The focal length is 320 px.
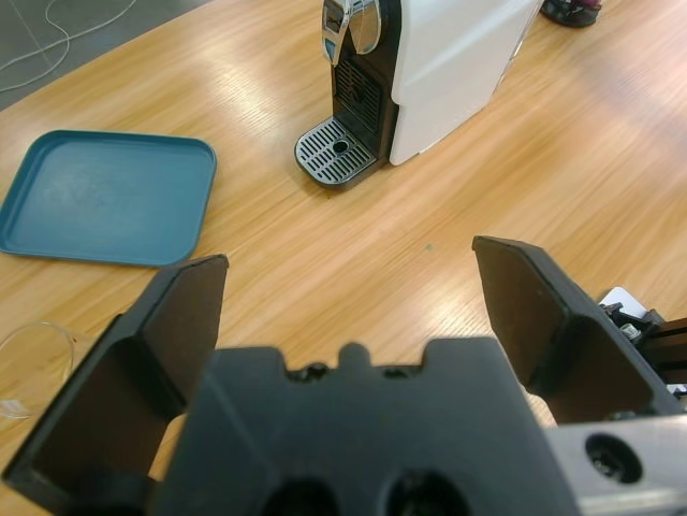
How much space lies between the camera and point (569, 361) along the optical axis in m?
0.081

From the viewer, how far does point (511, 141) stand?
1.384 ft

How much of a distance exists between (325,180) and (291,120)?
0.122 meters

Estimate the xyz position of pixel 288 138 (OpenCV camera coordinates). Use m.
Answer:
(-0.081, -0.183, 0.415)

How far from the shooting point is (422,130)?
370 millimetres

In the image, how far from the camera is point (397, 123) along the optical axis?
332 mm

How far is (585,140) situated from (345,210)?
342mm

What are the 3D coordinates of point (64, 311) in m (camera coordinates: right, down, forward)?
(-0.304, 0.035, 0.335)

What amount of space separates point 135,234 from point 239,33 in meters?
0.340

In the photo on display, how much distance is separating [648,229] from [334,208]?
38.6cm

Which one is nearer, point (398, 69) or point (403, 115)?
point (398, 69)

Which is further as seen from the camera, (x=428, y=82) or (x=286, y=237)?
(x=286, y=237)

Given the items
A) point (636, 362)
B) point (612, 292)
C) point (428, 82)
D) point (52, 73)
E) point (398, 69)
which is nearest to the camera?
point (636, 362)

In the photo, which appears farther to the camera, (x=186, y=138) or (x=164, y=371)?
(x=186, y=138)

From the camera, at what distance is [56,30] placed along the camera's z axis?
1507 millimetres

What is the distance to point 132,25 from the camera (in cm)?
152.3

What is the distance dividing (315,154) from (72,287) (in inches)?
12.05

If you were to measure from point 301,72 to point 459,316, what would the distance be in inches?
15.56

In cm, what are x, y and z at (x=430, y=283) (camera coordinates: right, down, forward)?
(9.0, 0.5, 35.8)

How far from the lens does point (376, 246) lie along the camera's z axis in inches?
14.57

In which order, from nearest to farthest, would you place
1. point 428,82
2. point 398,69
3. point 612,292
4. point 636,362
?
1. point 636,362
2. point 398,69
3. point 428,82
4. point 612,292

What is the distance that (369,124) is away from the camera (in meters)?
0.349

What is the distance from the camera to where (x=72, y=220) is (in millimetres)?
366
